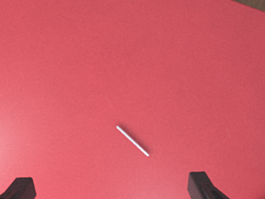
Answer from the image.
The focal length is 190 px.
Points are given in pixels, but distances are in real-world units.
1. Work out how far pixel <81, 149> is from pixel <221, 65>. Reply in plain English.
A string stretched from pixel <81, 149> to pixel <221, 65> would measure 24.3 centimeters.
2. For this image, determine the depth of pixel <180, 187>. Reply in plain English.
The distance between the lens and pixel <180, 187> is 31.3 centimeters.
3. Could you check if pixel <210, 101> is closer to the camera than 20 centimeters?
no
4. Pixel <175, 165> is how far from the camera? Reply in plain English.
The camera is separated from pixel <175, 165> by 30.3 centimeters.
